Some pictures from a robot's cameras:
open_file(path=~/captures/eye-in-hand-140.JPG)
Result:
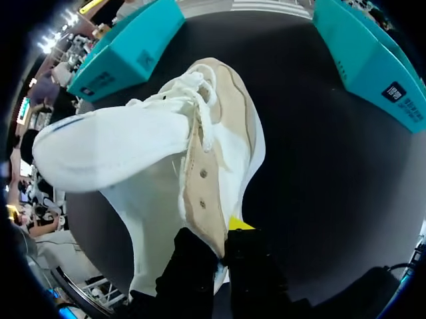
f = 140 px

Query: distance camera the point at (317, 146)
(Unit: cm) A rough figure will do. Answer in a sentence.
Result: The point at (317, 146) is at a depth of 16 cm.
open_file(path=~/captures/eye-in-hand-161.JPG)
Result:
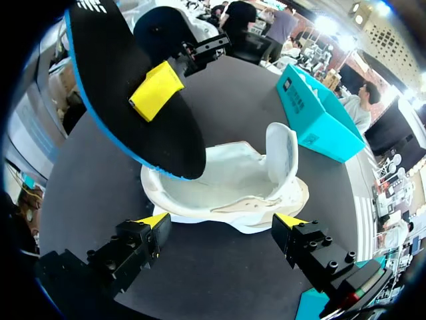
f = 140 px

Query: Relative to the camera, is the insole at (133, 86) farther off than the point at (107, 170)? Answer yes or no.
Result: No
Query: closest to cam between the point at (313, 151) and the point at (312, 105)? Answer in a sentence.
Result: Of the two, the point at (313, 151) and the point at (312, 105), the one nearest the camera is the point at (312, 105).
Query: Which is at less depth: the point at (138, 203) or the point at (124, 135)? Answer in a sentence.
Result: Weighing the point at (138, 203) against the point at (124, 135) for camera distance, the nearer is the point at (124, 135).
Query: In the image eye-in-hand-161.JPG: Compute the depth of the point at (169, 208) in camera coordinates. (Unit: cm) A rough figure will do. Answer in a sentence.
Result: From where the picture was taken, the point at (169, 208) is about 14 cm away.
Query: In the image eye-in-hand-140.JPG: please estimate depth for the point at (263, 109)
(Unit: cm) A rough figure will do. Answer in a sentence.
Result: Looking through the camera, the point at (263, 109) is about 19 cm away.
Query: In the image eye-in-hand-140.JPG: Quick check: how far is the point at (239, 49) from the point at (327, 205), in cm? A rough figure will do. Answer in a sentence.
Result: A string stretched from the point at (239, 49) to the point at (327, 205) would measure 31 cm.
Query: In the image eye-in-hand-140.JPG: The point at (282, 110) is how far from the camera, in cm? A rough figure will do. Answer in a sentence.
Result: The point at (282, 110) is at a depth of 18 cm.
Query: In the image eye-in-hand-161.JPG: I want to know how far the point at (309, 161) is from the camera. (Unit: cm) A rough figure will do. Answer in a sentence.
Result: Seen from the camera, the point at (309, 161) lies at a depth of 36 cm.
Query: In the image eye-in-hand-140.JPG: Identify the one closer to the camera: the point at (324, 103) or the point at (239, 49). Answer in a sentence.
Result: Of the two, the point at (324, 103) and the point at (239, 49), the one nearest the camera is the point at (324, 103).
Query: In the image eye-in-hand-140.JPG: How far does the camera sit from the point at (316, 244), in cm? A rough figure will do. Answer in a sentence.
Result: In camera coordinates, the point at (316, 244) has a depth of 14 cm.
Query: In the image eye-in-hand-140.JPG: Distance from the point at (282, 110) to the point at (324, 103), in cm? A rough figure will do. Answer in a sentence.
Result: The distance from the point at (324, 103) to the point at (282, 110) is 8 cm.
